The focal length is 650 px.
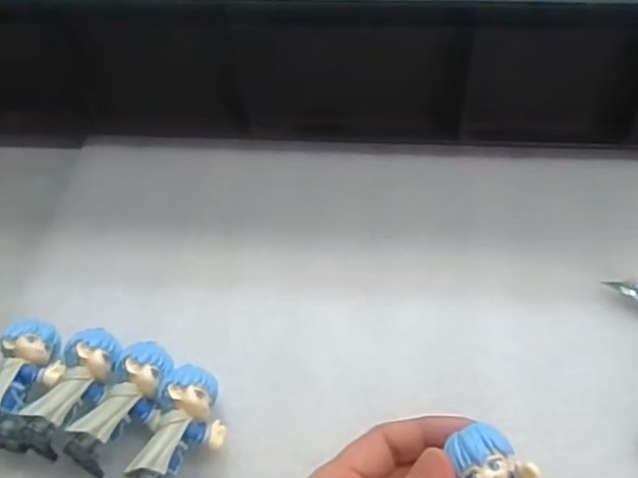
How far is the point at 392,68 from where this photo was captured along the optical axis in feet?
1.229

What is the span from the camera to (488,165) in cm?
41.1

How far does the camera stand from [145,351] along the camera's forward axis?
33.0 cm

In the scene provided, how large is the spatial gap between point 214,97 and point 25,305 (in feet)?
0.536

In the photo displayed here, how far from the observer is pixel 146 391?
324 millimetres

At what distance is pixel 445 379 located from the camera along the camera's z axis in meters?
0.338

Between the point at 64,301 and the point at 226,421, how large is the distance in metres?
0.123

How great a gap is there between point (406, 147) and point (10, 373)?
0.860 ft

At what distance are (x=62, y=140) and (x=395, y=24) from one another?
252 mm

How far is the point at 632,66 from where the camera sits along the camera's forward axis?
1.169ft

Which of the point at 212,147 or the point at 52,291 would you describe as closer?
the point at 52,291

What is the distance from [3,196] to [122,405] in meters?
0.195

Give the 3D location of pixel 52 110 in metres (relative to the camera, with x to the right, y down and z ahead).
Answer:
(-0.179, -0.088, 0.438)

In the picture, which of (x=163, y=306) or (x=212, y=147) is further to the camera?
(x=212, y=147)

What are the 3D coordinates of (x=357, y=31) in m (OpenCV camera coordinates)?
(0.022, -0.118, 0.358)

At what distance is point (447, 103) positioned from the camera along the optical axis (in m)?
0.387

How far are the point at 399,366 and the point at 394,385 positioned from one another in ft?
0.034

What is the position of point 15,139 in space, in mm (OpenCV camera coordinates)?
(-219, -74, 474)

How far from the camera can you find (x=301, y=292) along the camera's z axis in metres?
0.377

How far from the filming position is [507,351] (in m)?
0.342
